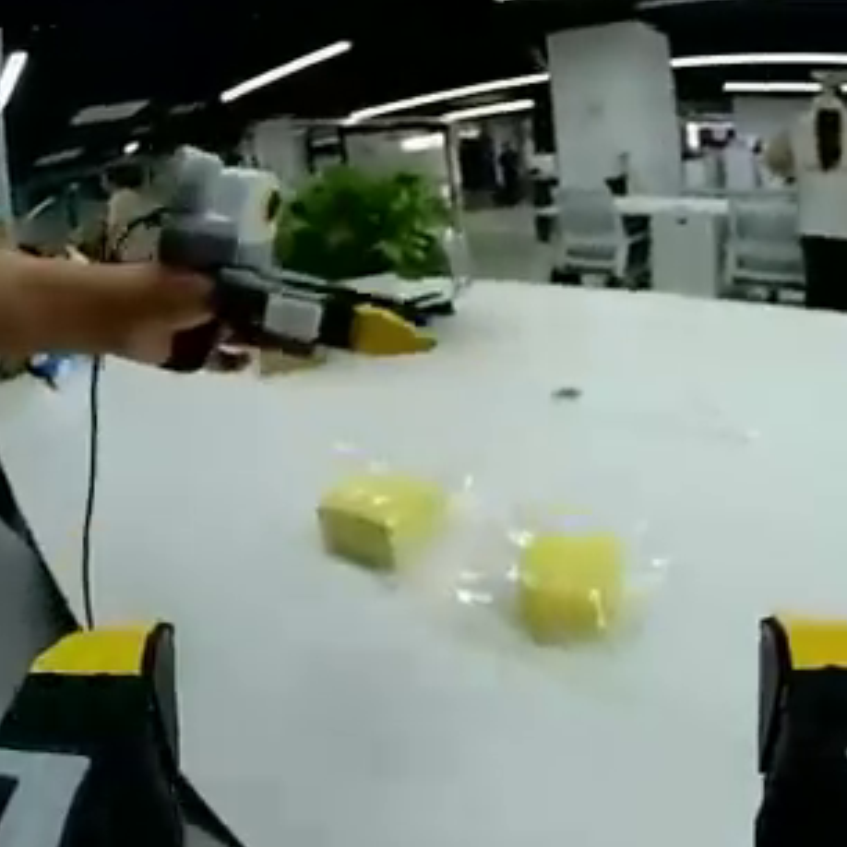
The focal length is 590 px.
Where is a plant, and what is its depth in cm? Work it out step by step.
Pixel: (352, 222)
Edge pixels: (362, 172), (362, 275)
Apparent size = 275 - 172 = 103 px
Actual size: about 17.4 cm
Depth = focal length * actual size / apparent size = 590 * 17.4 / 103 = 99.7 cm
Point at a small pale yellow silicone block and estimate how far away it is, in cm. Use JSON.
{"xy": [377, 518], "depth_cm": 44.0}
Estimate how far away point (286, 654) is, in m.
0.36
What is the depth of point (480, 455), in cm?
61.1
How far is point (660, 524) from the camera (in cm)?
45.8
